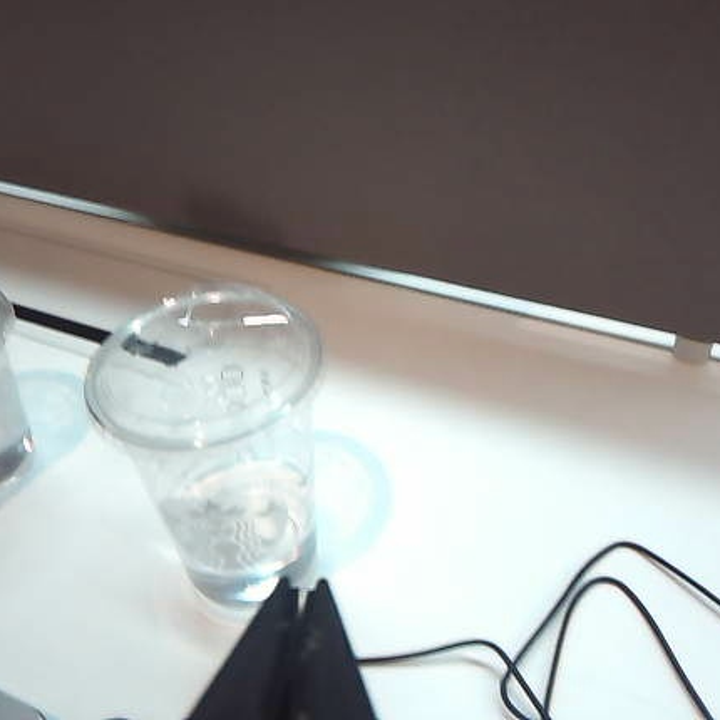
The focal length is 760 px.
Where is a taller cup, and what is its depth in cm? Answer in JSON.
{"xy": [215, 444], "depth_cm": 28.3}
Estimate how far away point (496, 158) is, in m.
0.465
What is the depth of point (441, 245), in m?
0.531
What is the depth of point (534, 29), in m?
0.405
